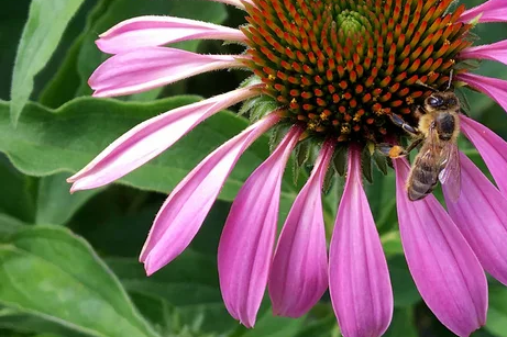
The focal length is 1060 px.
[request] What's the span of the honey bee along its longest direction? (in millimetres)
[reply] 14
[request] I want to know how far the drooping pink petal located at column 253, row 236 is from the honey bee located at column 433, row 146. (in millimetres)
[reply] 26
[request] what depth is the honey bee at
(in millimetres)
[reply] 136
